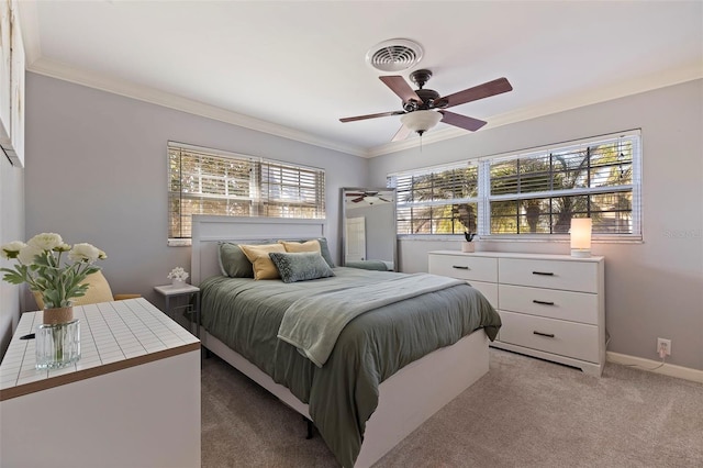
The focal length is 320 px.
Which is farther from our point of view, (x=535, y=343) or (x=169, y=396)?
(x=535, y=343)

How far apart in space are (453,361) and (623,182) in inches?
91.5

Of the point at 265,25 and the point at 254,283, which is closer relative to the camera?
the point at 265,25

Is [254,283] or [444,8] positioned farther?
[254,283]

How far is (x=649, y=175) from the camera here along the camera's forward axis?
2.73 m

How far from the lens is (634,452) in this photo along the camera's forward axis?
1.72 m

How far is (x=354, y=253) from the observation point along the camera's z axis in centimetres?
463

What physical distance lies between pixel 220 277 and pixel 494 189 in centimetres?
315

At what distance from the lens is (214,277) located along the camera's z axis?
3145 mm

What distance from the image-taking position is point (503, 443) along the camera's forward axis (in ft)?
5.90

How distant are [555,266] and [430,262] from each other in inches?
49.8

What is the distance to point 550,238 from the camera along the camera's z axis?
328cm

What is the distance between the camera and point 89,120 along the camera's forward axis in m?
2.64

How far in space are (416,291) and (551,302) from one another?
5.03ft

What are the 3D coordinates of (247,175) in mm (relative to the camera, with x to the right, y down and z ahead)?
(-1185, -671, 3672)

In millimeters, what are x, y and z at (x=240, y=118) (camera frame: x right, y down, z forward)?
(-1226, -1274, 3535)

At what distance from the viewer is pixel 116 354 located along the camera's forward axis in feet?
3.39

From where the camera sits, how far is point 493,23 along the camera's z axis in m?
1.98

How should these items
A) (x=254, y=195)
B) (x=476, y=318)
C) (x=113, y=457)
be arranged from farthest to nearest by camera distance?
(x=254, y=195) > (x=476, y=318) > (x=113, y=457)

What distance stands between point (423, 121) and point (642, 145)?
2.01m

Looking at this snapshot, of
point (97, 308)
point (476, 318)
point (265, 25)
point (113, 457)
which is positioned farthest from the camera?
point (476, 318)

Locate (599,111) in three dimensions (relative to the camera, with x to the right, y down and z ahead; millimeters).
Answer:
(2294, -1135, 2979)

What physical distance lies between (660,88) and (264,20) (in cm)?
318
